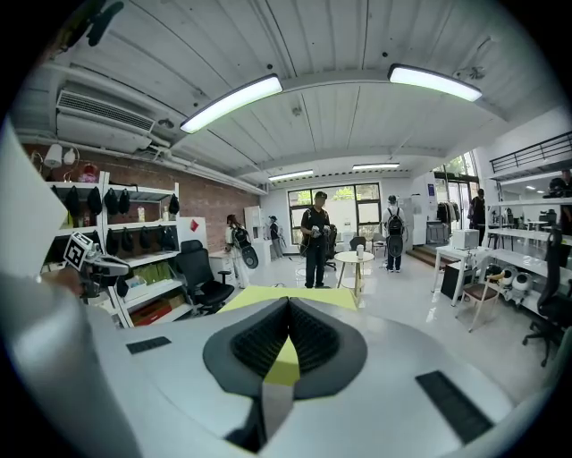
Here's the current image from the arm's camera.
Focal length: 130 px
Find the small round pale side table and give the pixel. (x=355, y=258)
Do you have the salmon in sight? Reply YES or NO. NO.
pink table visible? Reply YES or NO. NO.
